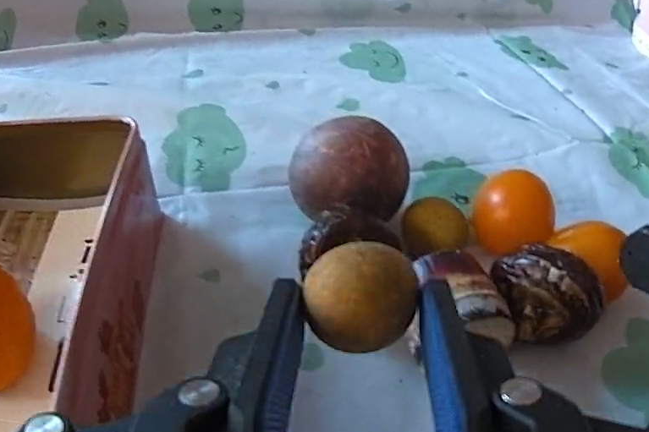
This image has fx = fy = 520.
If a banner gradually covered the image from the bottom up, which of the small tan round fruit near (363,286) or the big brown round fruit near (349,163) would be hidden first?

the small tan round fruit

With y measured upward from the image's bottom edge, which of the small tan round fruit near (363,286) or the big brown round fruit near (349,163) comes first when sorting by y descending?

the big brown round fruit

